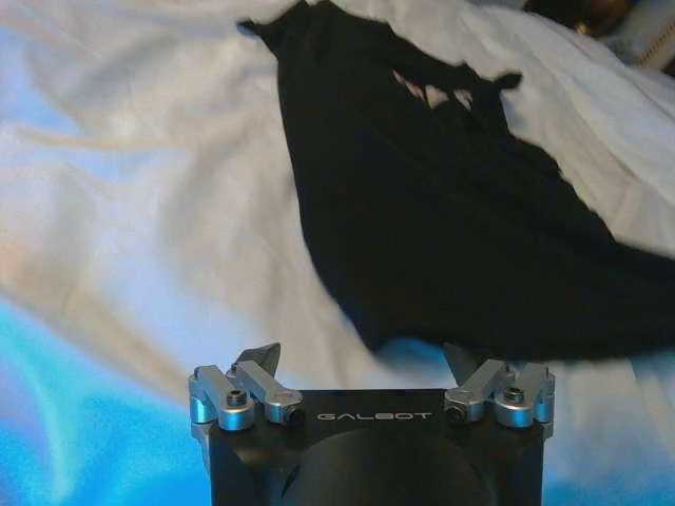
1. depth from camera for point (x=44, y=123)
0.305 m
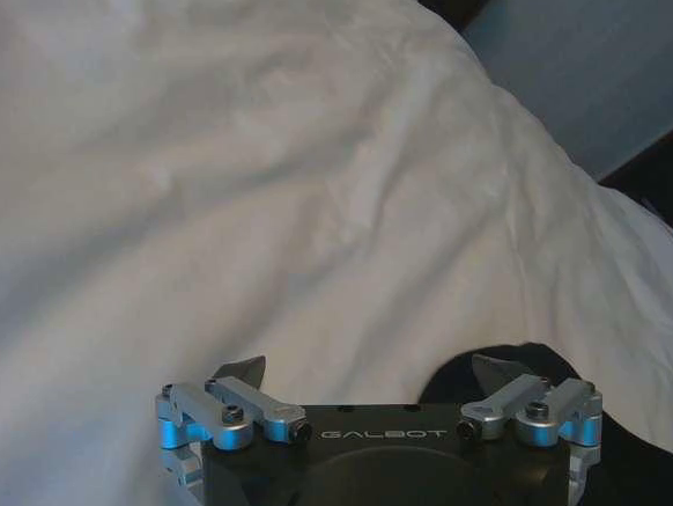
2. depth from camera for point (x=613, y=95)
2.928 m
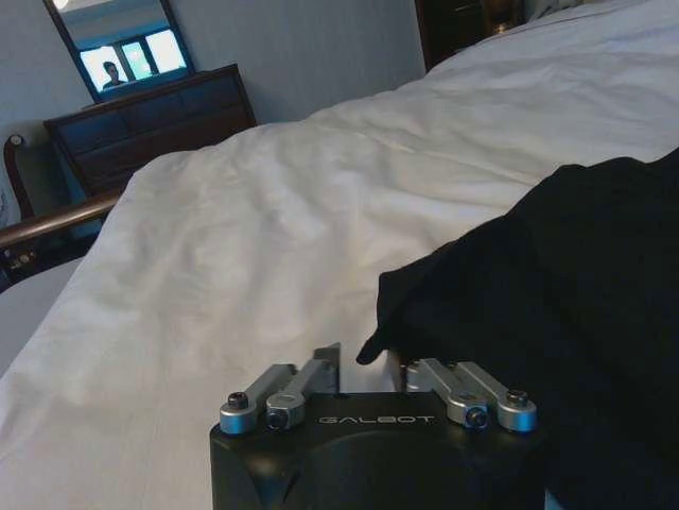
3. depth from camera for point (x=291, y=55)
3.086 m
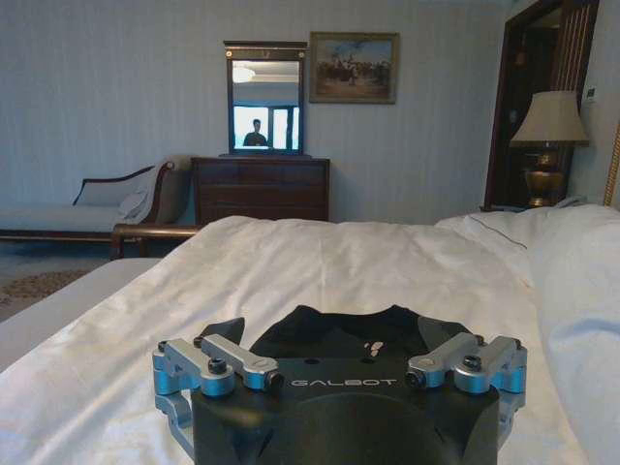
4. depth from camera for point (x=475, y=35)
3.379 m
